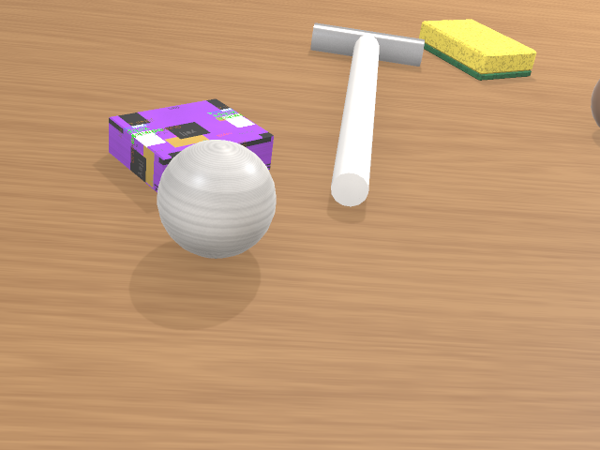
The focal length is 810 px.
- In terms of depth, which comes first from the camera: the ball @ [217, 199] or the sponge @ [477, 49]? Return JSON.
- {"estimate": "ball"}
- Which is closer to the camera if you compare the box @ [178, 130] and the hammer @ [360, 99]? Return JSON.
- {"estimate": "box"}
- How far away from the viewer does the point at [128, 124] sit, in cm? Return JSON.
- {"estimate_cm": 54.3}
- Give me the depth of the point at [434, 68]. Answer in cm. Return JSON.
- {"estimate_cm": 81.2}
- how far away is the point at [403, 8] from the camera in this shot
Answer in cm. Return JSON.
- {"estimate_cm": 99.9}
